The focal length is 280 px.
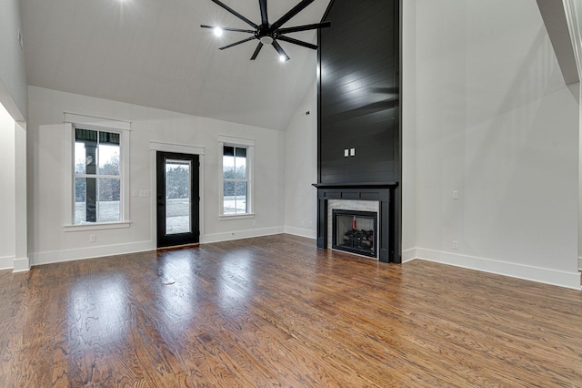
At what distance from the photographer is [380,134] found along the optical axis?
15.7 ft

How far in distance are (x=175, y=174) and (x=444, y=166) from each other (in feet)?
17.4

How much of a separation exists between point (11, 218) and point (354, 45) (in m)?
6.51

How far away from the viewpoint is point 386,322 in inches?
103

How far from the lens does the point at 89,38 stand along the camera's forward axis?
446cm

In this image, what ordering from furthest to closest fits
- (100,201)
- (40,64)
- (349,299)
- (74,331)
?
1. (100,201)
2. (40,64)
3. (349,299)
4. (74,331)

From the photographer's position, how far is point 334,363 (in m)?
2.01

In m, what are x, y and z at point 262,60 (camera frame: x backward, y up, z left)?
(-6.06, 2.87, 0.62)

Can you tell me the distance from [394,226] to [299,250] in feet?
6.40

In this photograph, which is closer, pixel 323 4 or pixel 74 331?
pixel 74 331

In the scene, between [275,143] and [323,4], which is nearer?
[323,4]

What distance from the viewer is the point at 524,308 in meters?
2.93

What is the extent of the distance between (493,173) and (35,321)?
5.74 meters

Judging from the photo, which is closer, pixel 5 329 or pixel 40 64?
pixel 5 329

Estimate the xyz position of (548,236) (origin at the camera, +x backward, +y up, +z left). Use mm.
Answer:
(-3629, -546, -3328)

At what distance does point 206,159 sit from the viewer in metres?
6.62

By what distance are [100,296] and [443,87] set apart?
571cm

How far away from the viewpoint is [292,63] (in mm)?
6422

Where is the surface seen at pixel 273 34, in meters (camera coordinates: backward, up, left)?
(-3.77, 2.14, 0.24)

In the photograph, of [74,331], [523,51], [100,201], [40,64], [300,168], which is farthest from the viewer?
[300,168]

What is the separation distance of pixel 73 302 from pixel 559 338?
4716 mm

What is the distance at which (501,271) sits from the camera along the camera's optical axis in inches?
158

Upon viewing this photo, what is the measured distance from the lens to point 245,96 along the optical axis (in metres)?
6.65
